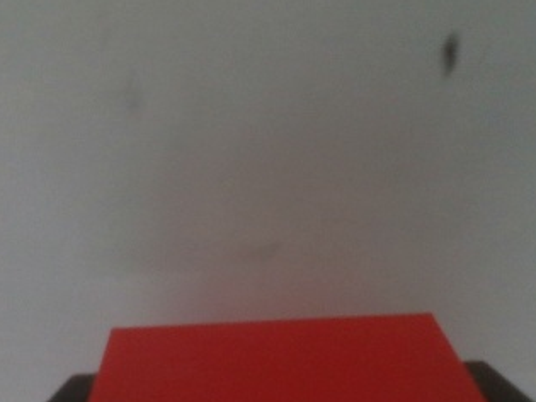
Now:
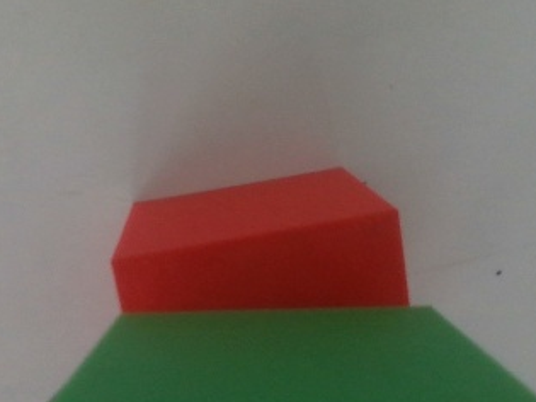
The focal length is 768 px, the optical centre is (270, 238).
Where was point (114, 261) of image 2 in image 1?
moved
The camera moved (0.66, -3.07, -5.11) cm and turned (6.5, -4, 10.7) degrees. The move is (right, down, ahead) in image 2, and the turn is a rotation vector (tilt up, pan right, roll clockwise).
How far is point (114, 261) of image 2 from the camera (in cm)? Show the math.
In image 1: it moved, so can't triangulate
Estimated depth ≈ 12.5 cm
